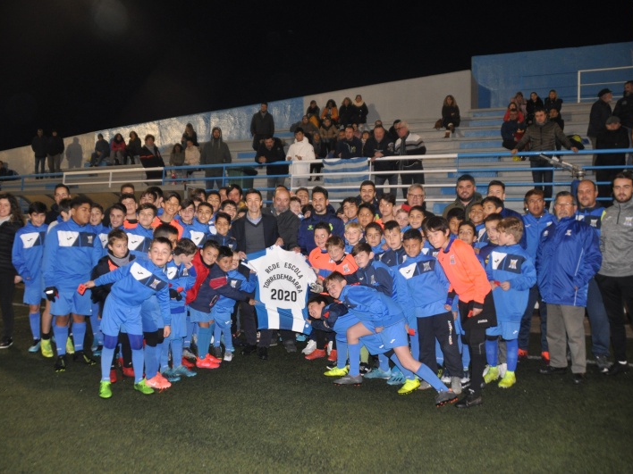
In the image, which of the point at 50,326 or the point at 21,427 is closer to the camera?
the point at 21,427

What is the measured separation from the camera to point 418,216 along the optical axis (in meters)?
6.29

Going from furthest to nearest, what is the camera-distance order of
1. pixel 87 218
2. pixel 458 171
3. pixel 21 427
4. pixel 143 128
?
pixel 143 128 → pixel 458 171 → pixel 87 218 → pixel 21 427

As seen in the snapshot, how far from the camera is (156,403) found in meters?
5.01

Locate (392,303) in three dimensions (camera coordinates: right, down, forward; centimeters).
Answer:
(79, 70, 550)

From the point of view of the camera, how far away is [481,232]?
6.43 meters

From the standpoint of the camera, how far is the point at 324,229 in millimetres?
6643

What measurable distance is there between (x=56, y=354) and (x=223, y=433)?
366 centimetres

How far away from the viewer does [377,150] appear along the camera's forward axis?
1132 centimetres

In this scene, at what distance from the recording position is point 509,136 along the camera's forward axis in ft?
40.5

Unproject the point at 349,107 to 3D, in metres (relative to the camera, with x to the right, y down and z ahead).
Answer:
(0.91, -3.62, 14.74)

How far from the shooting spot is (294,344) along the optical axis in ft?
23.5

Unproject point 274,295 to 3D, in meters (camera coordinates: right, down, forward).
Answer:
(-0.54, 0.77, 6.83)

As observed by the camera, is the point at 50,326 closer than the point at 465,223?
No

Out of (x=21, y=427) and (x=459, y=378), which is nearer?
(x=21, y=427)

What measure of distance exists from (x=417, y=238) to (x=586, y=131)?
10.7 metres

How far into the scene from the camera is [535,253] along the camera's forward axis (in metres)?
6.41

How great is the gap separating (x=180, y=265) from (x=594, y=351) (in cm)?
483

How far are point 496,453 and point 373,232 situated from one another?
2.81 meters

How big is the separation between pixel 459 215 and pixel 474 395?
91.9 inches

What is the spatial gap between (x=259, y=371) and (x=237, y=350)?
115 centimetres

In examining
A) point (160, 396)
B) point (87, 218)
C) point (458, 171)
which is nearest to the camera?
point (160, 396)

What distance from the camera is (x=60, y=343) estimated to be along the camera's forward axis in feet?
20.5
